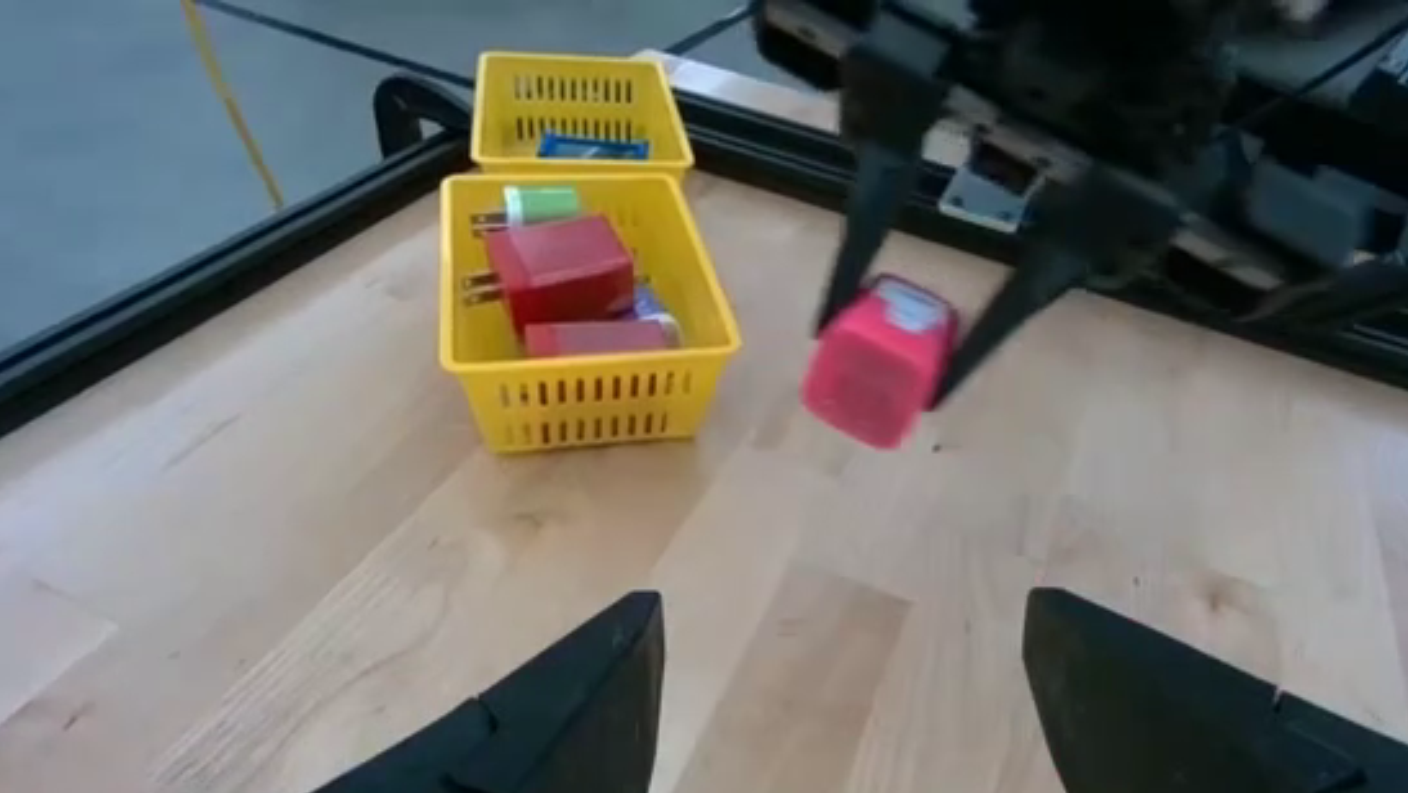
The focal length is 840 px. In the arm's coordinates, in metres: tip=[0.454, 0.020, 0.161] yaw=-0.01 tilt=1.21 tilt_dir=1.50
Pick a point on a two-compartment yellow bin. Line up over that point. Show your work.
Two-compartment yellow bin: at (606, 397)
Where the gripper would land: below the picture
Error right in the picture ≈ -0.056 m
Error up in the picture ≈ 0.194 m
Picture right, in the arm's axes = (cos(yaw), sin(yaw)) = (cos(-0.01), sin(-0.01)) = (1.000, -0.010)
Picture up, in the arm's axes = (-sin(yaw), cos(yaw)) = (0.010, 1.000)
Move = error right × picture right + error up × picture up = -0.056 × (1.000, -0.010) + 0.194 × (0.010, 1.000) = (-0.054, 0.195) m
Target = tip + move = (0.454, 0.020) + (-0.054, 0.195) = (0.400, 0.215) m
Length of the move = √((-0.054)² + 0.195²) = 0.202 m
Lined up before moving (within 0.02 m)? 0.202 ≥ 0.02, so no
